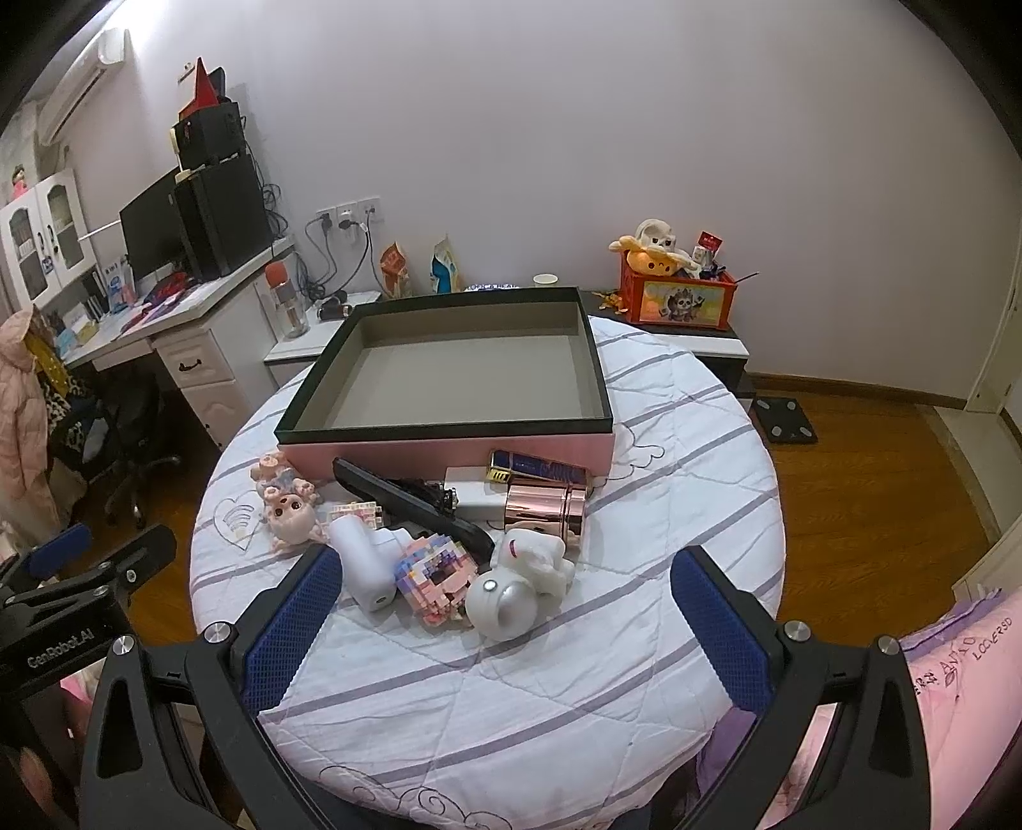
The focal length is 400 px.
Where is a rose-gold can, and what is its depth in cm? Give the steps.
Location: (548, 508)
Edge pixels: (505, 506), (583, 519)
Apparent size = √((583 − 505)² + (519 − 506)²) = 79 px
True size ≈ 5.1 cm
Depth = focal length × true size / apparent size = 400 × 5.1 / 79 = 25.8 cm
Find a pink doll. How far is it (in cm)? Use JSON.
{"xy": [289, 514], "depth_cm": 27.2}
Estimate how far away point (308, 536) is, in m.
0.280
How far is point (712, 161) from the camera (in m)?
0.873
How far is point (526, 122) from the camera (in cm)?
88.3
